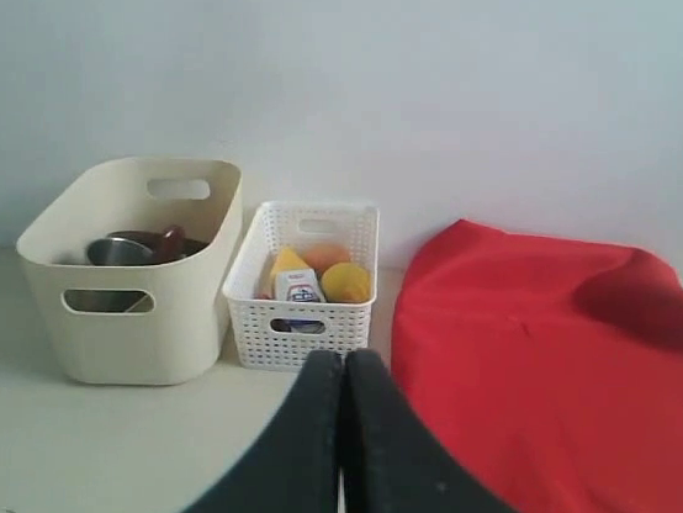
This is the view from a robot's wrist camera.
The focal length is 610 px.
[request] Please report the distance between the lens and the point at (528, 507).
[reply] 46.3 centimetres.
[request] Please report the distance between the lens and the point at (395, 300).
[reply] 71.9 centimetres.
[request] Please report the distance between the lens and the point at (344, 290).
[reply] 64.9 centimetres.
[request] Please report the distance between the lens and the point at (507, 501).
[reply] 46.8 centimetres.
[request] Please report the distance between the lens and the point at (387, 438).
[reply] 8.5 centimetres.
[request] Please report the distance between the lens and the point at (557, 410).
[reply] 54.9 centimetres.
